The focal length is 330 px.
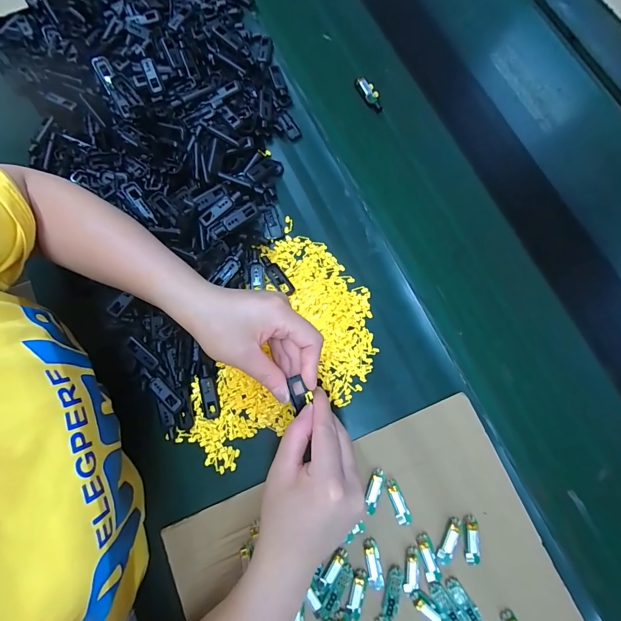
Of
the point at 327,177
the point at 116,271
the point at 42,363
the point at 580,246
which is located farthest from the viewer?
the point at 580,246

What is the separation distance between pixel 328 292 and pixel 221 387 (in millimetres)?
160

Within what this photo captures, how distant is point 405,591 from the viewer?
32.2 cm

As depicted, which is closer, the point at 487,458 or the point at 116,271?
the point at 116,271

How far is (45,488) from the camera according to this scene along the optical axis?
200mm

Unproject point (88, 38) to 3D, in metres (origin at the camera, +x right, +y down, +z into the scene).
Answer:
(-0.280, -0.344, 0.422)

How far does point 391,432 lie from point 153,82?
49.9 centimetres

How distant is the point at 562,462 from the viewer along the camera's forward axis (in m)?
0.366

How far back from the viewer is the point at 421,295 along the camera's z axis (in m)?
0.401

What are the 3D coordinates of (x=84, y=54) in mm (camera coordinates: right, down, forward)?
(-288, -327, 426)

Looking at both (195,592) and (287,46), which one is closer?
(195,592)

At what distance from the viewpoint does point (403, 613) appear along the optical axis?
1.042 ft

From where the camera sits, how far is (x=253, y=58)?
1.455ft

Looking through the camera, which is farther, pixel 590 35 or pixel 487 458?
pixel 590 35

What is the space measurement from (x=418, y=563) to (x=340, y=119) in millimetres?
528

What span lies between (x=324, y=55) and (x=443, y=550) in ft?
2.072

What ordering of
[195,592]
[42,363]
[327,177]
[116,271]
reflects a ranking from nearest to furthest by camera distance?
[42,363], [116,271], [195,592], [327,177]

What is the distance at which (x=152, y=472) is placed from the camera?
351 millimetres

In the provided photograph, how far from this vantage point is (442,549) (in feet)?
1.068

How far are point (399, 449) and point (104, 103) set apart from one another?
54.6cm

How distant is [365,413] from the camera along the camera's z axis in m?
0.363

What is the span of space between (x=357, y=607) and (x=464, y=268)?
1.229 ft

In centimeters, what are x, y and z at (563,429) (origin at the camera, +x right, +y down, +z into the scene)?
(28.3, 13.3, 37.3)
